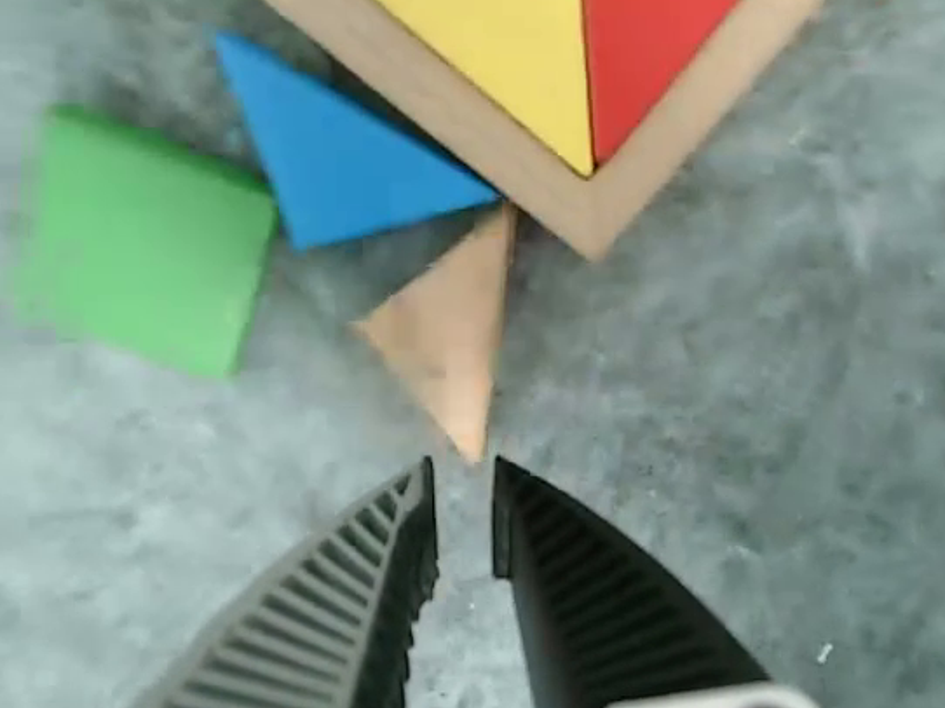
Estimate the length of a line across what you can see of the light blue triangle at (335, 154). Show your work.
Real span ≈ 2.2 cm
Edges: (289, 232), (364, 106)
Span in the image = √((364 - 289)² + (232 - 106)²) = 147 px
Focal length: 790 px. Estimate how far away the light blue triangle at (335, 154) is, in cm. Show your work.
Depth = focal length × real span / span in the image = 790 × 2.2 / 147 = 11.8 cm
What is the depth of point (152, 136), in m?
0.120
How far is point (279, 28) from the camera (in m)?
0.120
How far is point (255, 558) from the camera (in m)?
0.163
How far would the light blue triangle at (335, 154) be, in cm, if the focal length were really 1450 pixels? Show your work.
Depth = focal length × real span / span in the image = 1450 × 2.2 / 147 = 21.7 cm
